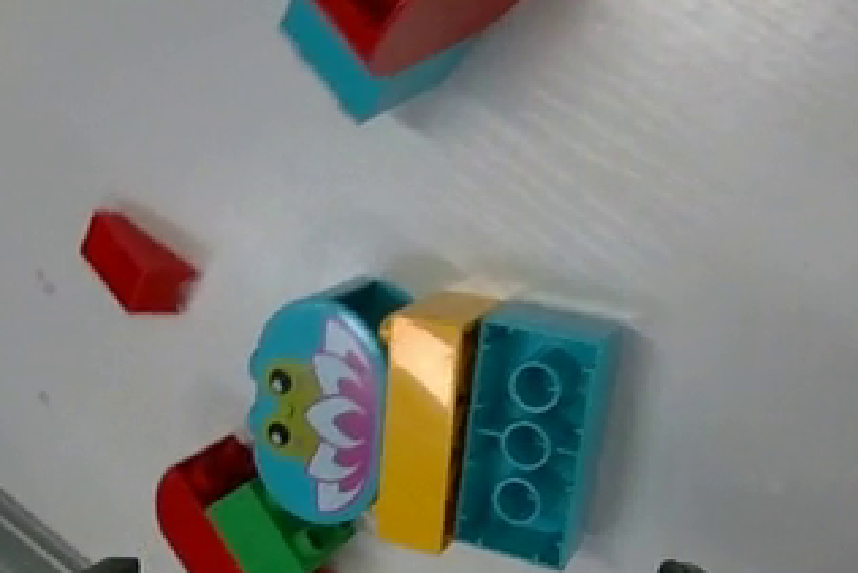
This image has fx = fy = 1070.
**Question:** In a horizontally flipped copy of this photo, is the yellow lego near <433, 335> to the left or right of the small red lego near <137, 267>?
**Answer:** left

**Question:** An arm moving in from the image's left side grabs the first object it reaches horizontally. Which is it, the yellow lego near <433, 335> or the small red lego near <137, 267>?
**Answer:** the small red lego

